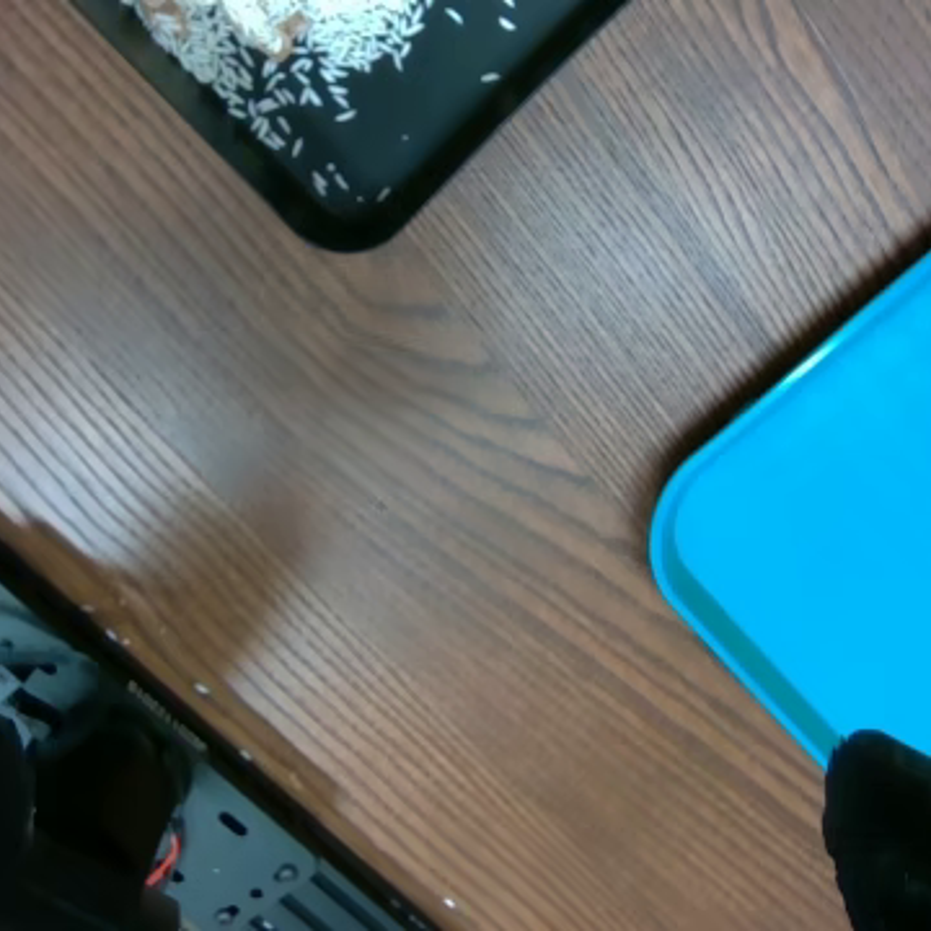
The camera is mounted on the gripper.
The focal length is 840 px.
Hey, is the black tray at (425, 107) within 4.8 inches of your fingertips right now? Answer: No.
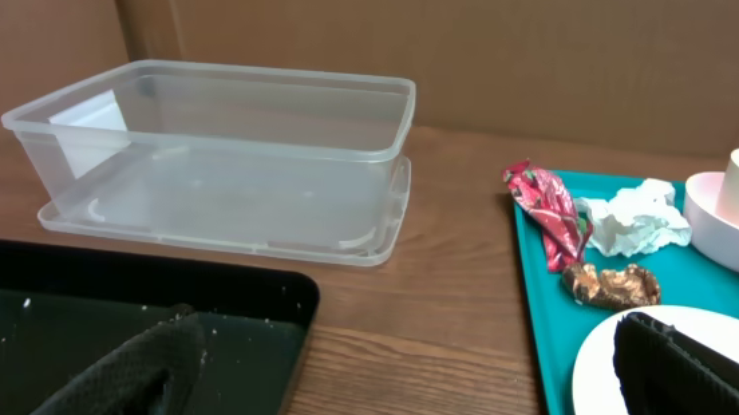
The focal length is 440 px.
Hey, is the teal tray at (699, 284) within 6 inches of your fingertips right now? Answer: No.
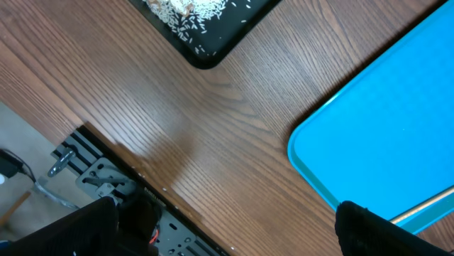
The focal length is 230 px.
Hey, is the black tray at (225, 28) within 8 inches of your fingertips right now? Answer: No.
